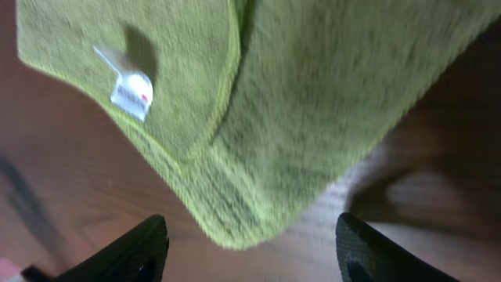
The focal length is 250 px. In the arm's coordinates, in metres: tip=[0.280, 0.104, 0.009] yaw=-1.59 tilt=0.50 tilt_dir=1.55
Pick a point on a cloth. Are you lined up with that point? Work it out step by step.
Cloth: pixel (290, 77)
Where the gripper would land: (270, 202)
Gap right in the image ≈ 0.004 m
Gap up in the image ≈ 0.054 m
Image right, in the arm's axes = (cos(yaw), sin(yaw)) = (cos(-1.59), sin(-1.59)) = (-0.019, -1.000)
Image up, in the arm's axes = (-sin(yaw), cos(yaw)) = (1.000, -0.019)
Move = gap right · image right + gap up · image up = 0.004 · (-0.019, -1.000) + 0.054 · (1.000, -0.019) = (0.054, -0.005) m
New position = tip + move = (0.280, 0.104) + (0.054, -0.005) = (0.334, 0.099) m
Distance to move = √(0.054² + (-0.005)²) = 0.054 m
Lined up (within 0.02 m)? 0.054 ≥ 0.02, so no
